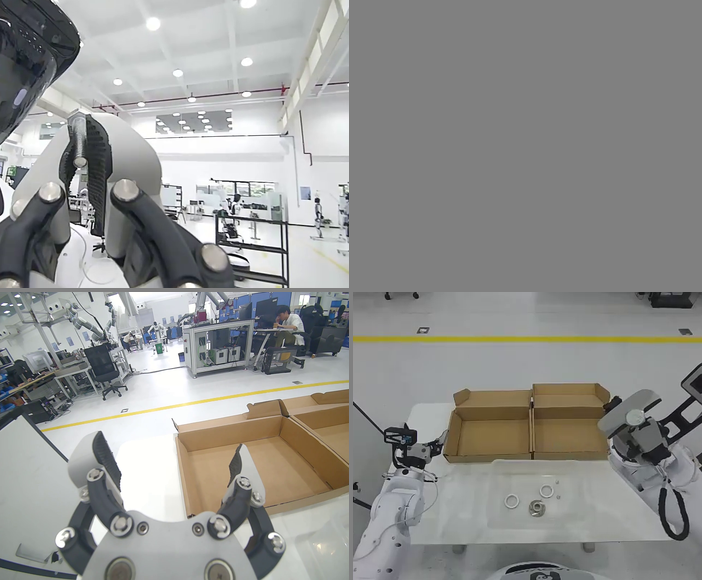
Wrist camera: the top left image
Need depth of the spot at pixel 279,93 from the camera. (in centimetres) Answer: roughly 736.3 centimetres
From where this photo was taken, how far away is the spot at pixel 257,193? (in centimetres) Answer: roughly 733.0 centimetres
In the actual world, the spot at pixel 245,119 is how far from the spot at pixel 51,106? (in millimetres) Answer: roughly 5530 millimetres
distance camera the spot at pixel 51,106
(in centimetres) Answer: roughly 583.0 centimetres
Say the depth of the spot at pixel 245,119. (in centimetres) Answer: roughly 790.1 centimetres
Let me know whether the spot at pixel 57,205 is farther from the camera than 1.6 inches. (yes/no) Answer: yes
